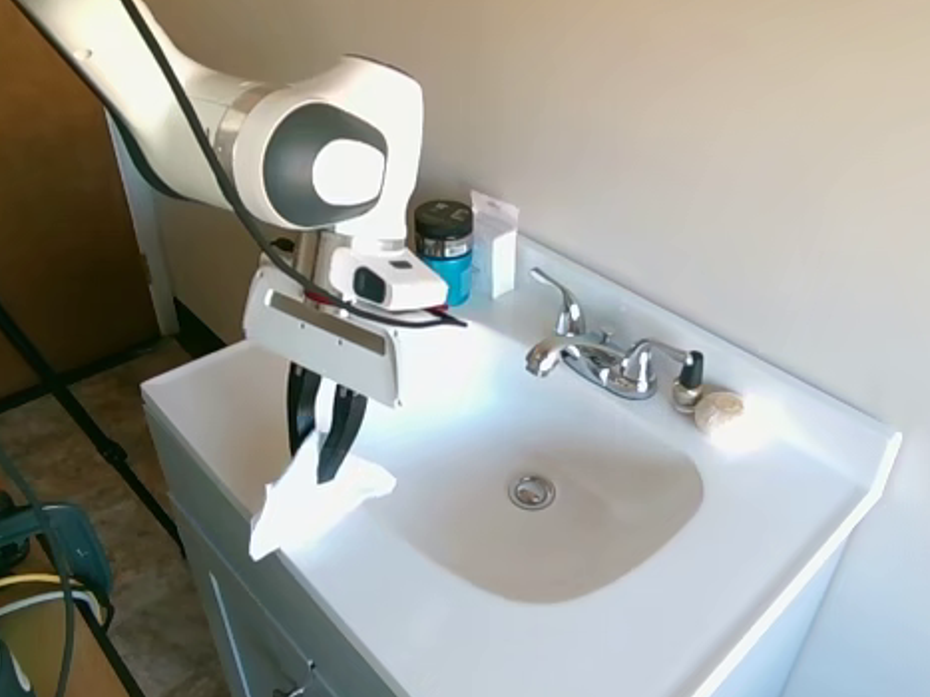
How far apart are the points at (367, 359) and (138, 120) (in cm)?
23.6
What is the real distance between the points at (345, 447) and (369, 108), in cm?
28.2
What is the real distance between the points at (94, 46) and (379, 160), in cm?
19.0
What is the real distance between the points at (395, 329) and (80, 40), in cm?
27.4
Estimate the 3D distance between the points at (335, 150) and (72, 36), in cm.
16.7
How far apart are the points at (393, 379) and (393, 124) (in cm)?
19.3
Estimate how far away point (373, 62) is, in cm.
58.1
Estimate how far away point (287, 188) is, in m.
0.513
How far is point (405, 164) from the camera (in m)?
0.610
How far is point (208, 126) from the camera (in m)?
0.527
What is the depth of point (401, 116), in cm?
59.5
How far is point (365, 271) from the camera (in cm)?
59.6
